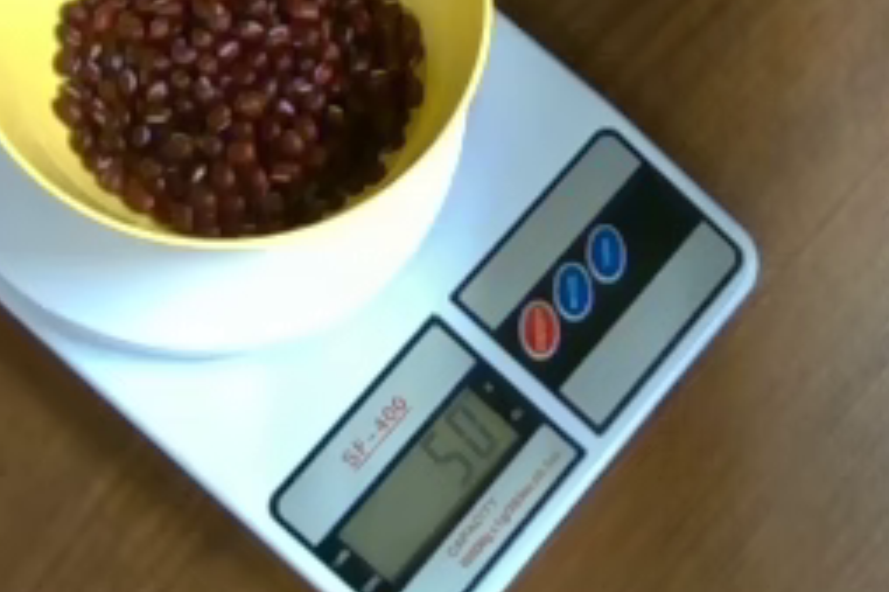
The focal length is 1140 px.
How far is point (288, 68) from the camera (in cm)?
28.6
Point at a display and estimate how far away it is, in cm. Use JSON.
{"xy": [470, 439], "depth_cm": 30.5}
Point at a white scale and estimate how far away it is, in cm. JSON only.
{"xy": [400, 404], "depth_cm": 30.3}
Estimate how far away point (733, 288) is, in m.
0.322
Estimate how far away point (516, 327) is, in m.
0.310
